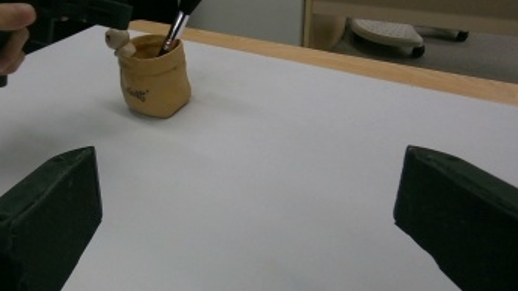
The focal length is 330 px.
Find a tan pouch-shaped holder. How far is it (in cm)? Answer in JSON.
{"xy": [155, 82], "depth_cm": 36.2}
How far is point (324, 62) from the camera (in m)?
0.503
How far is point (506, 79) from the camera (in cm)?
147.1
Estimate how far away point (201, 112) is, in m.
0.393
